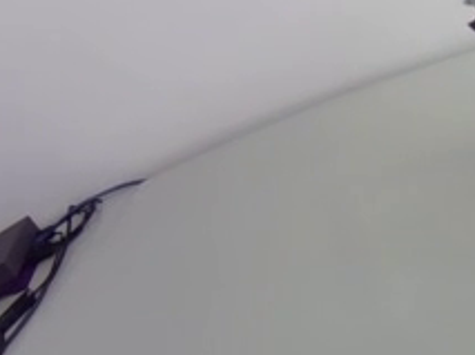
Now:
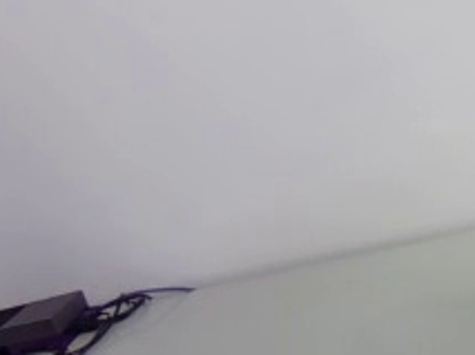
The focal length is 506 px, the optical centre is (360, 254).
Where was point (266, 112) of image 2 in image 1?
out of view
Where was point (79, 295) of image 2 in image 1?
[27, 223]
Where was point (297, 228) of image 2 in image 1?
[242, 91]
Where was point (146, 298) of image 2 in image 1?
[97, 202]
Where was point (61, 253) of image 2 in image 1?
out of view
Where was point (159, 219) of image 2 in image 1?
[89, 118]
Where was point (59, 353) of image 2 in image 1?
[23, 295]
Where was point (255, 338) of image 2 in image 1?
[219, 235]
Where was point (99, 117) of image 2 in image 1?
out of view
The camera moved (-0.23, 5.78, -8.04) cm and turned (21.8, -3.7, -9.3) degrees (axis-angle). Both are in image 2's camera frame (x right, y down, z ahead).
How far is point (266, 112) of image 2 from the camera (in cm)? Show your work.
In image 1: out of view, so can't triangulate
Depth ≈ 72.8 cm
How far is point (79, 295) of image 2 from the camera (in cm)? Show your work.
In image 1: (27, 223)
Lens distortion: too large to triangulate
Depth ≈ 76.1 cm
